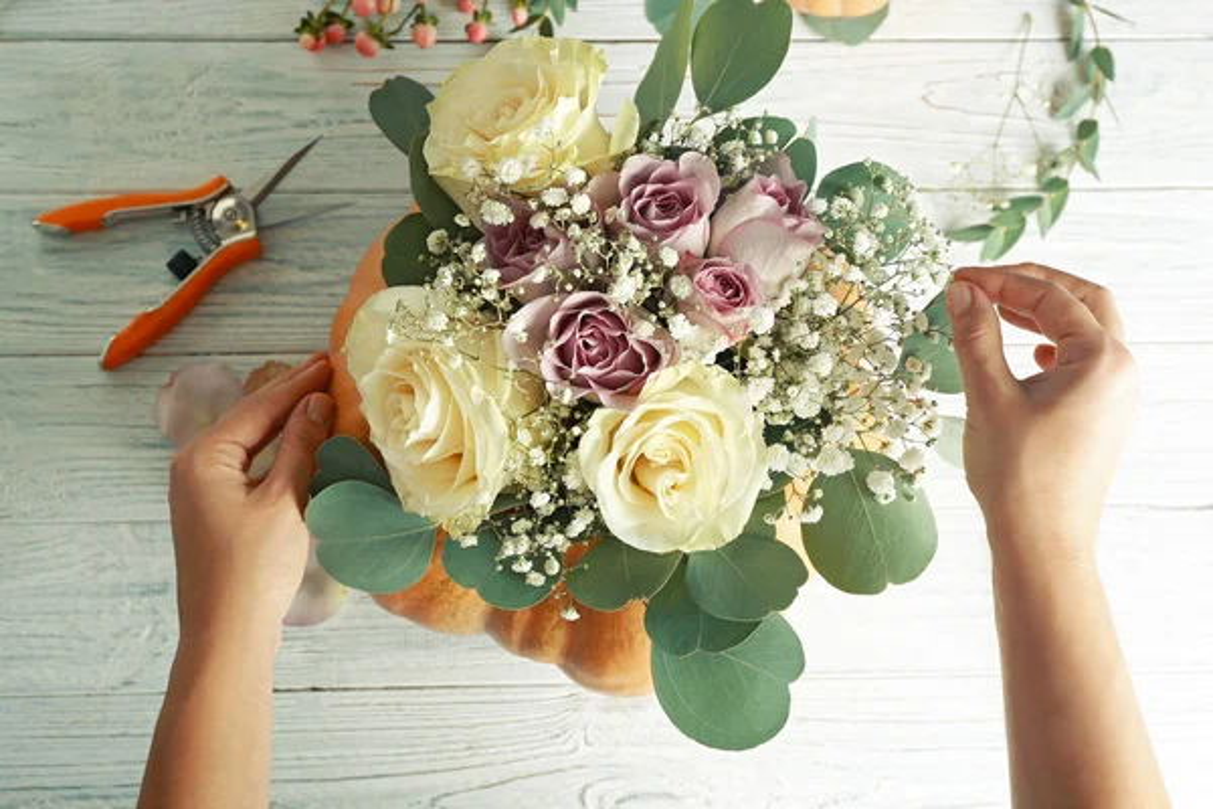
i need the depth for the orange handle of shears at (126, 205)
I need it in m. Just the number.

0.966

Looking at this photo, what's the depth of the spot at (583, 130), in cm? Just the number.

71.3

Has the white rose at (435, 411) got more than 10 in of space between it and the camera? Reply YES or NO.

YES.

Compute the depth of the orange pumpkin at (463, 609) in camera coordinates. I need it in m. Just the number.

0.850

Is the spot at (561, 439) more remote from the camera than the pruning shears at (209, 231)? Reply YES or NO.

NO.

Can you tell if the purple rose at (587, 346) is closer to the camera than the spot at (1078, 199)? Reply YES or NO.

YES.

